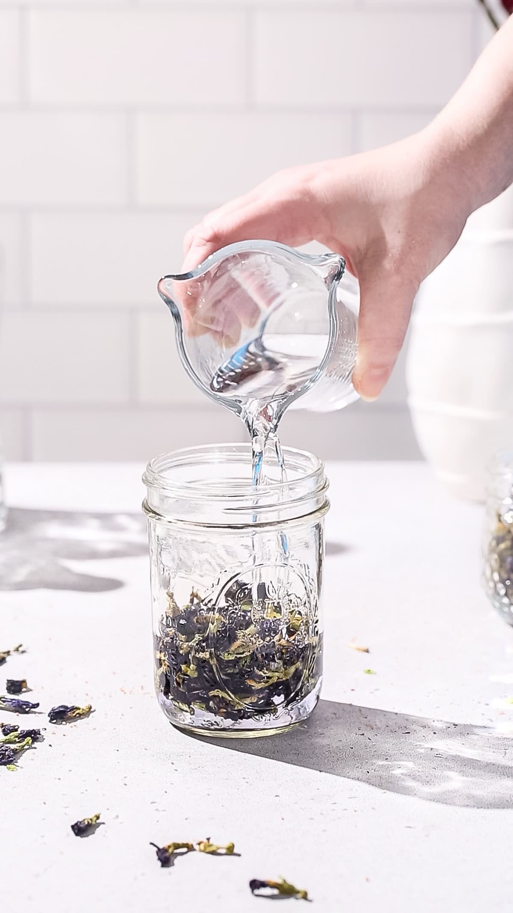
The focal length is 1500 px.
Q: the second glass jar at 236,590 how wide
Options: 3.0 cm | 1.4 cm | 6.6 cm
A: 6.6 cm
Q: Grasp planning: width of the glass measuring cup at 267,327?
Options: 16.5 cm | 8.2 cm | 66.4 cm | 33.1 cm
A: 8.2 cm
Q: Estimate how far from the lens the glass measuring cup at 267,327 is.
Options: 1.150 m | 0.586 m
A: 0.586 m
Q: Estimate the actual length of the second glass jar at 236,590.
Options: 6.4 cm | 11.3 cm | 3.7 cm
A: 11.3 cm
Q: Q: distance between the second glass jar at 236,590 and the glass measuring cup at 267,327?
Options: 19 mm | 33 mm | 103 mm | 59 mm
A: 103 mm
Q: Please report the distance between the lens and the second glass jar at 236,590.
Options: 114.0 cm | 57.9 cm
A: 57.9 cm
